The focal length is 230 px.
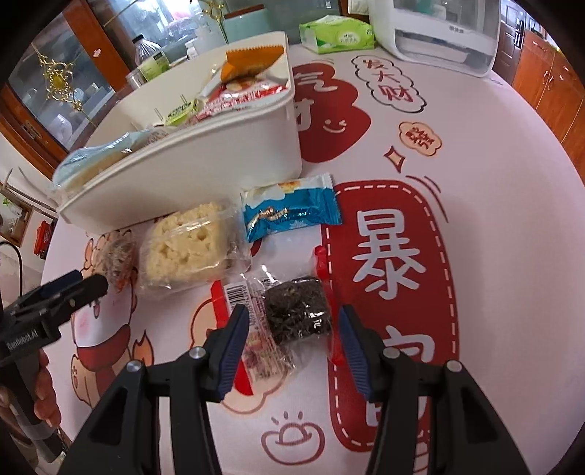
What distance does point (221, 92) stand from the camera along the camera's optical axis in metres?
0.165

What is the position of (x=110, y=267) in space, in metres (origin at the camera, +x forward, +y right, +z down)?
(0.162, -0.176, 0.015)

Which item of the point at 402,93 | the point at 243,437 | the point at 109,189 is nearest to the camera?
the point at 243,437

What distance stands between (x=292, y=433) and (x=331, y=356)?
2.55 inches

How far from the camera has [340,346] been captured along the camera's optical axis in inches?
5.27

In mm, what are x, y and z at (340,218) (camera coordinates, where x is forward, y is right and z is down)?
(156, 34, -24)

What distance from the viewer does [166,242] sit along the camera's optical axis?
0.156 m

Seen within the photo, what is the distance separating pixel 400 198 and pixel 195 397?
18.5cm

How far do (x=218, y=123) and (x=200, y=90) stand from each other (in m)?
0.264

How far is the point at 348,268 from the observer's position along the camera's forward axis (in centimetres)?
15.3

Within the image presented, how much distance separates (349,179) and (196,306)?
16.4 centimetres

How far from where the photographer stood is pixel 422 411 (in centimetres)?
10.4

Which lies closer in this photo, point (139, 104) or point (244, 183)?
point (244, 183)

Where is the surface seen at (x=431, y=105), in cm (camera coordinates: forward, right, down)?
(20.5, 18.3, -19.3)

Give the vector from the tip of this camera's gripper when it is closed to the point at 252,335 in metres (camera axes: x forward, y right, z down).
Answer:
(0.014, -0.029, 0.021)

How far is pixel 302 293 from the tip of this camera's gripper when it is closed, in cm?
1.3

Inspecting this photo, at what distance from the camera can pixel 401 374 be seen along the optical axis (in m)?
0.063

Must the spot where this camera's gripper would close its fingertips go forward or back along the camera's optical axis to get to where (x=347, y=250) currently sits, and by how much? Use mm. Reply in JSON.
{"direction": "forward", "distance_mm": 28}

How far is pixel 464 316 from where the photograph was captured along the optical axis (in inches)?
4.79

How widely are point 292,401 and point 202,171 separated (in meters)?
0.175

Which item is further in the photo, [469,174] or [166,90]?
[166,90]

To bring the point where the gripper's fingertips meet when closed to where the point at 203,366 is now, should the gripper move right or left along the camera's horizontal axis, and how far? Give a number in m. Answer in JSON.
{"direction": "left", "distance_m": 0.035}

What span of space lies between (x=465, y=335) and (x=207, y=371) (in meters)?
0.162

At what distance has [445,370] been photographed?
2.39 inches

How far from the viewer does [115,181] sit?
0.448 feet

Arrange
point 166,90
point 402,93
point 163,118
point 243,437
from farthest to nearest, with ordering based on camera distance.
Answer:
point 163,118
point 166,90
point 402,93
point 243,437
